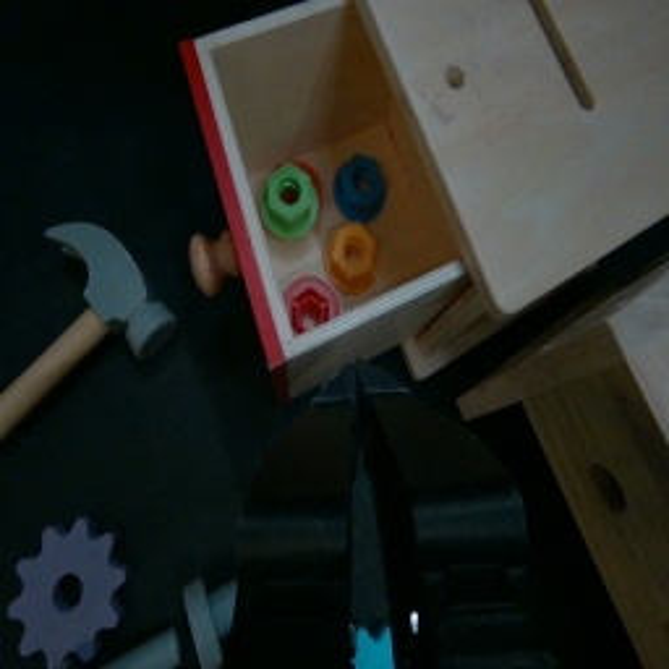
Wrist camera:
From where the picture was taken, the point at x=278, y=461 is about 3.4 inches away.
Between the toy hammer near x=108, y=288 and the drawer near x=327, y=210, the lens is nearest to the toy hammer.
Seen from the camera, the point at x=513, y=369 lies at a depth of 7.4 inches.
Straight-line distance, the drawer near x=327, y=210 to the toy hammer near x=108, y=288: 5.0 inches.
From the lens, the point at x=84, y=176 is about 9.8 inches away.
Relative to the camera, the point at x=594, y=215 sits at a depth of 6.3 inches.
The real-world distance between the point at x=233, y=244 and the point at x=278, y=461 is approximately 3.6 inches.
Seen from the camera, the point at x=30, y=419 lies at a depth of 8.7 inches.
